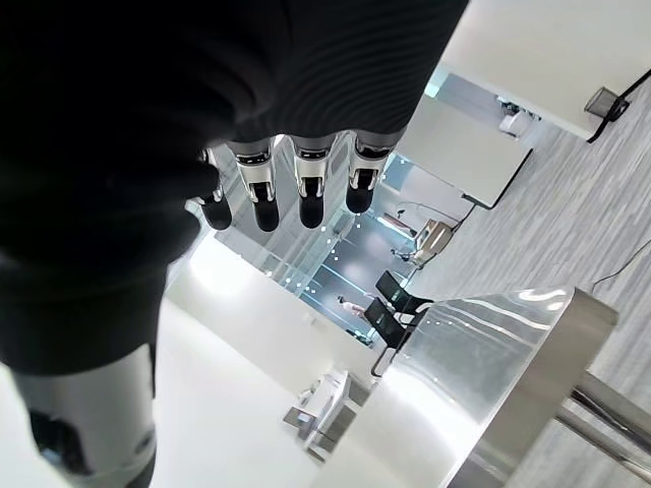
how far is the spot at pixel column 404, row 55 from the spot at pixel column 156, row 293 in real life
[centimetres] 6.5 cm.
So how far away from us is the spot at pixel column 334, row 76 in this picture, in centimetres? 6.6 cm.
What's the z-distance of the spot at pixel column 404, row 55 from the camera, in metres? 0.063 m.
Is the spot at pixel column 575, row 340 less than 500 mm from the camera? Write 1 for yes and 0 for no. 1
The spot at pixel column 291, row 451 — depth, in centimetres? 178.6 cm.
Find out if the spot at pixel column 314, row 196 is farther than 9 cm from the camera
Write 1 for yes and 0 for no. 1
